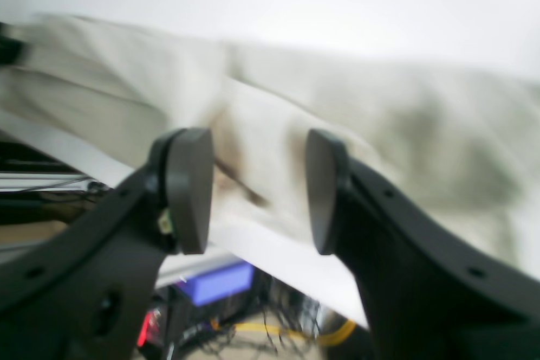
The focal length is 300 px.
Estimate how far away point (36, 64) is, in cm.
44.9
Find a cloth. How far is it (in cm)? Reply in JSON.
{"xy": [443, 124], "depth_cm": 17.7}
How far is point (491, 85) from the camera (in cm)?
16.7
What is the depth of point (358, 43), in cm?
21.0
